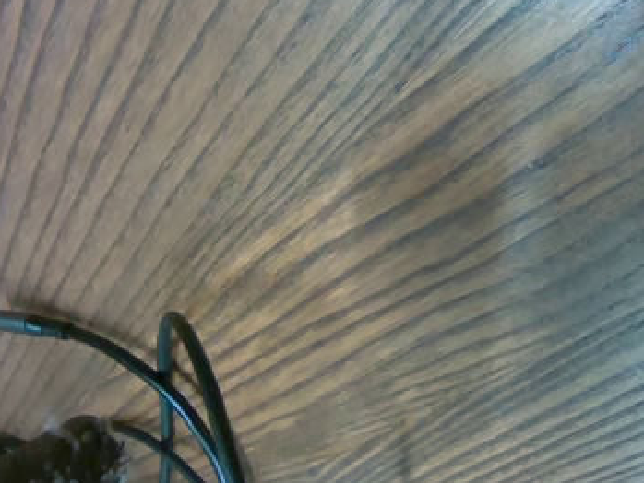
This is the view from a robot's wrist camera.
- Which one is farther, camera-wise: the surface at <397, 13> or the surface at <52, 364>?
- The surface at <52, 364>.
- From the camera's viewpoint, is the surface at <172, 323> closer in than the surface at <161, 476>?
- Yes.
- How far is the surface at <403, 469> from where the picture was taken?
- 19.2 centimeters.
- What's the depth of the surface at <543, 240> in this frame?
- 13.2 centimeters.
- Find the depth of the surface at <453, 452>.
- 17.7 centimeters.
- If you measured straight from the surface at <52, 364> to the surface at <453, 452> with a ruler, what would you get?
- 18.0 centimeters.
